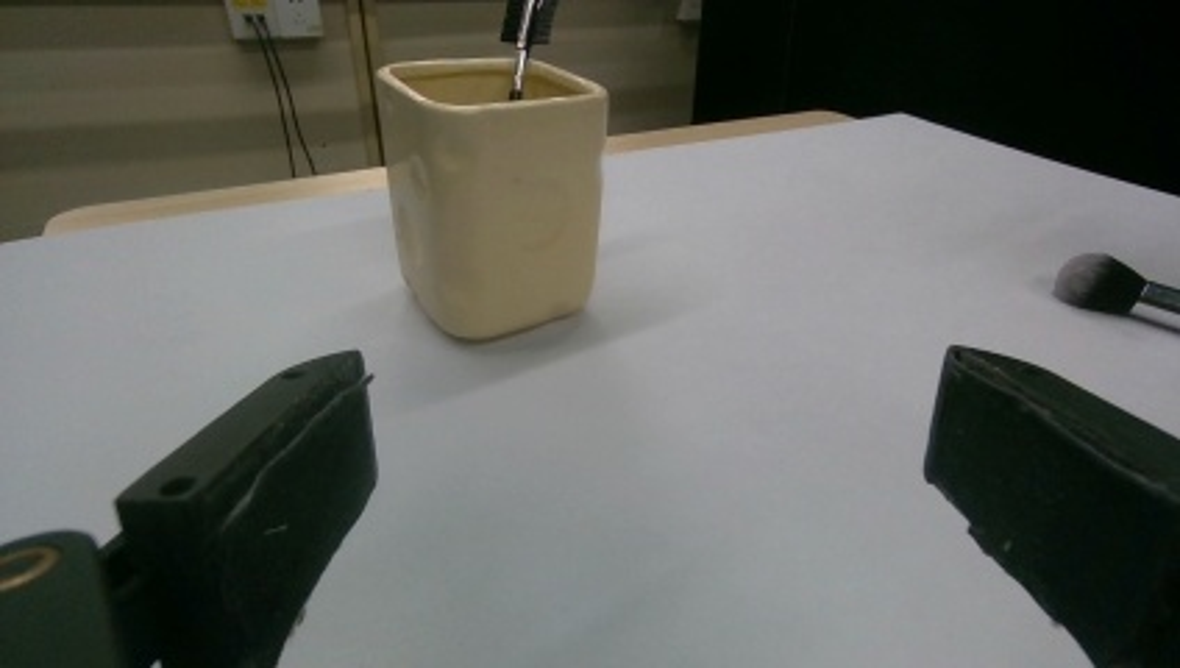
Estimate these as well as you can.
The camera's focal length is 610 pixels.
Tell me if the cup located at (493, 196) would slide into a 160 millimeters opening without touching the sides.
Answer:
Yes
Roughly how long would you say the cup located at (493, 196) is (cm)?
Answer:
About 13.5 centimeters
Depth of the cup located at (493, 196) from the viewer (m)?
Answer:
About 0.240 meters
